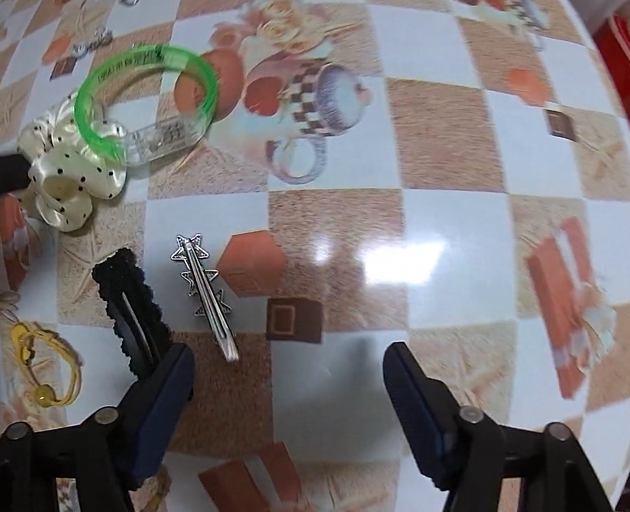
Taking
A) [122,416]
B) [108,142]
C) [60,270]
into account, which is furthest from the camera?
[60,270]

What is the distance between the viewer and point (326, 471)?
14.0 centimetres

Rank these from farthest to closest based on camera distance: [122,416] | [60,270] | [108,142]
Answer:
[60,270]
[108,142]
[122,416]

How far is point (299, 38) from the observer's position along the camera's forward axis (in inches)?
6.50

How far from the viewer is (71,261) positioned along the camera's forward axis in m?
0.150

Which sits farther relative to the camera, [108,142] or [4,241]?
[4,241]

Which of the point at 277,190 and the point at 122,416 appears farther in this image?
the point at 277,190

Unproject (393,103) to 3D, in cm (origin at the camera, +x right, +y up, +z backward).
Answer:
(4.3, 8.0, -16.0)

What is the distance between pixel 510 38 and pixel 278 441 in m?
0.289

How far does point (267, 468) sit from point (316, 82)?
20.0 centimetres

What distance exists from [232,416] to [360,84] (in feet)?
0.594

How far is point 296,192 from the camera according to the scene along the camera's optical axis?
0.507 ft

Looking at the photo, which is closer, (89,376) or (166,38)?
(89,376)

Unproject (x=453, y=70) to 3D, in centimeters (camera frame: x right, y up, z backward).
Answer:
(8.4, 11.0, -16.3)

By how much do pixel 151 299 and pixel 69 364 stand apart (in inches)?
2.82

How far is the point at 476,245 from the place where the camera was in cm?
15.2

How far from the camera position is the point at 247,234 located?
0.500 ft

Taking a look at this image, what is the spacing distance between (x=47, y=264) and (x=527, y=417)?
28.9cm

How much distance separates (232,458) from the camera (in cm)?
14.0

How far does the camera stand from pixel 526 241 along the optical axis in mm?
153

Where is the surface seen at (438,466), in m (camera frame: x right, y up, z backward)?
(0.031, -0.051, -0.065)

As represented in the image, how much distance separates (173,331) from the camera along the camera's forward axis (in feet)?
0.481

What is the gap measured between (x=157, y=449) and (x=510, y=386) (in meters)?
0.164
